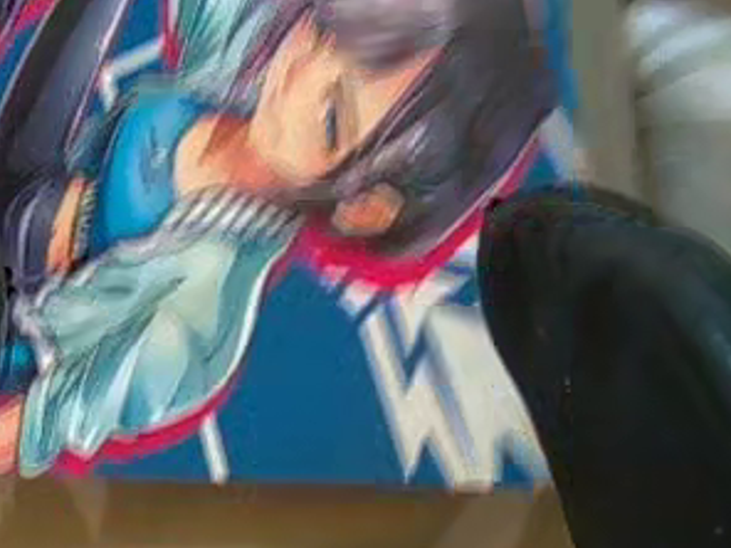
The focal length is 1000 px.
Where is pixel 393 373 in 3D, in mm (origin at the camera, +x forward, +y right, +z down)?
(130, 3, 13)

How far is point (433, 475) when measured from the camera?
0.124 meters

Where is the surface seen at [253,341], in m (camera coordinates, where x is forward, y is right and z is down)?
(0.147, -0.017, 0.010)

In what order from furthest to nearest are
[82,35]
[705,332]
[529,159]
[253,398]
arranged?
[82,35], [253,398], [529,159], [705,332]

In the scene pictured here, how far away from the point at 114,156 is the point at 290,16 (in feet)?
0.149

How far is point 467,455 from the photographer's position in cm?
12.1

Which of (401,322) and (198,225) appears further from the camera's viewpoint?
(198,225)

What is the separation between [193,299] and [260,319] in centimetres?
1.6

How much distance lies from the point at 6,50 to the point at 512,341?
14.1 centimetres

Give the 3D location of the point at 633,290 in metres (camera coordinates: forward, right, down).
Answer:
(0.074, 0.019, 0.001)

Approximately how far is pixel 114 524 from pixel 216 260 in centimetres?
6.0

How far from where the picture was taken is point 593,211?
0.090m

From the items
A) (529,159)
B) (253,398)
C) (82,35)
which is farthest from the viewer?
(82,35)

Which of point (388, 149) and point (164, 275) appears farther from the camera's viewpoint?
point (164, 275)

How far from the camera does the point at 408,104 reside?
0.437 feet

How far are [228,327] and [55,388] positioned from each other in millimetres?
47

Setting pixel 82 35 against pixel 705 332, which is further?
pixel 82 35

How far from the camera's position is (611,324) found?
0.252 feet

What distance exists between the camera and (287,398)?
0.142 m

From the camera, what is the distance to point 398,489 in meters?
0.139

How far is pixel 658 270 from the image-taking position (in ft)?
0.239

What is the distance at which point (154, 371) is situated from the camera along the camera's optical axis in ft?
0.527
